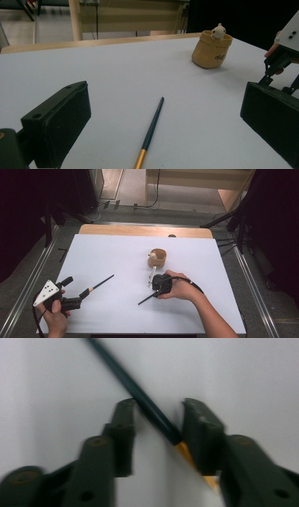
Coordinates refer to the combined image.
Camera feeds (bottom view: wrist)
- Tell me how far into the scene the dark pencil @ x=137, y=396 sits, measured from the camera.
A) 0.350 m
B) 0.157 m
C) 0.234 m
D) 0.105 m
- D
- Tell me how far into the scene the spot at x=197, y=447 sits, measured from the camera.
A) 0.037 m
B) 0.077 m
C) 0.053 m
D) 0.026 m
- B
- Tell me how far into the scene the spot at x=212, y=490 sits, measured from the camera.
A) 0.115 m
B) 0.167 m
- A
